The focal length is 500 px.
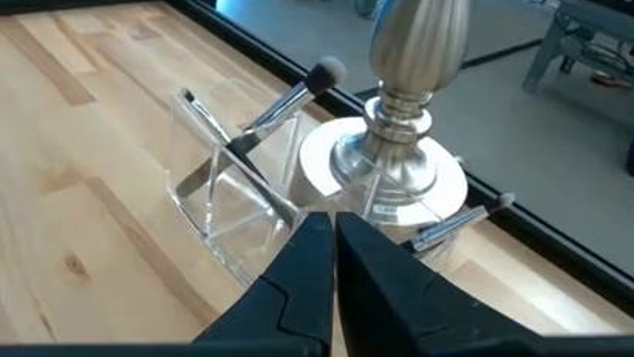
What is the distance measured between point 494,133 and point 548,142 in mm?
273

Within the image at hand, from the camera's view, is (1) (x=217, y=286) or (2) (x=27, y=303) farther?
(1) (x=217, y=286)

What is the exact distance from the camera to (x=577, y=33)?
2867 millimetres

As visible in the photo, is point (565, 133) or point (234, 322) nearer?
point (234, 322)

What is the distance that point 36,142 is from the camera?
36.6cm

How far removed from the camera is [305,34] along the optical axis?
277.7 centimetres

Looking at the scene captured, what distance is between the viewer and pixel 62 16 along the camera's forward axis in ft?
1.774

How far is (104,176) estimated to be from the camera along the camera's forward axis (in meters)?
0.354

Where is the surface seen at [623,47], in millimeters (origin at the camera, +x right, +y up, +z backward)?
(1700, 731, -2802)

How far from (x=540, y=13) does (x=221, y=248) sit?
4.522 metres

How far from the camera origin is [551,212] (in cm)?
195.3

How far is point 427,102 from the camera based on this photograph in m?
0.329

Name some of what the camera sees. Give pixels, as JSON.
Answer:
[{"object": "small clear container", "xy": [243, 193]}]

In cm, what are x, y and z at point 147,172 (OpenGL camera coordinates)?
(-12.6, 0.5, -37.0)

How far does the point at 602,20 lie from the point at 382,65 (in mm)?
2575

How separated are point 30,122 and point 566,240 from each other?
0.421 meters

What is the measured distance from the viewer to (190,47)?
551 millimetres

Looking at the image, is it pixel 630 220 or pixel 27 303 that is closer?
pixel 27 303
